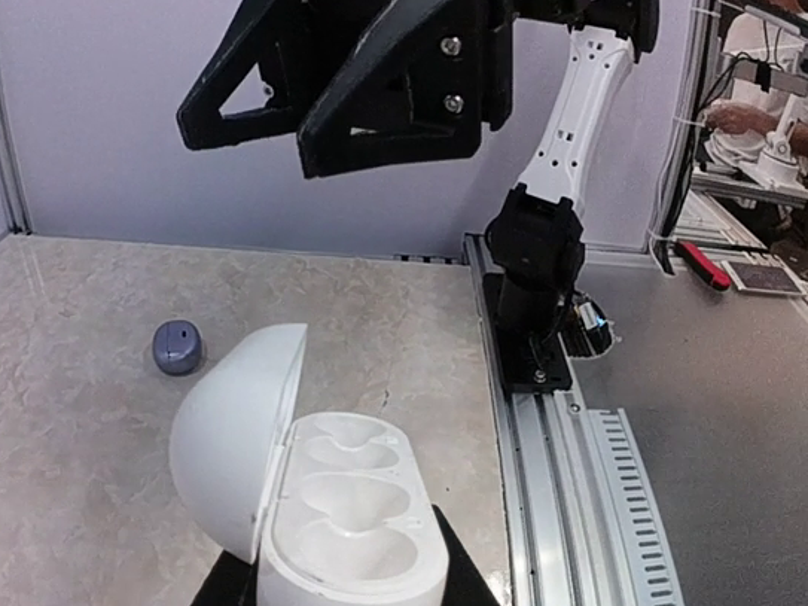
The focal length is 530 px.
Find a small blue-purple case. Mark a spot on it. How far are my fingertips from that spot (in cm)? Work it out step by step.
Where the fingertips would meet: pixel (340, 529), depth ~ 9.4 cm
Small blue-purple case: pixel (177, 346), depth ~ 48.1 cm
Ahead = object depth - fingertip depth = 48.1 - 9.4 = 38.7 cm
Right of the fingertips ~ -14.9 cm
Down from the fingertips ~ 2.2 cm
Straight-line distance = sqrt(ahead**2 + right**2 + down**2) = sqrt(38.7**2 + (-14.9)**2 + 2.2**2) = 41.5 cm
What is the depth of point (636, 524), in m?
0.321
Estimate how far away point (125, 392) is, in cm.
45.4
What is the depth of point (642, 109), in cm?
60.0
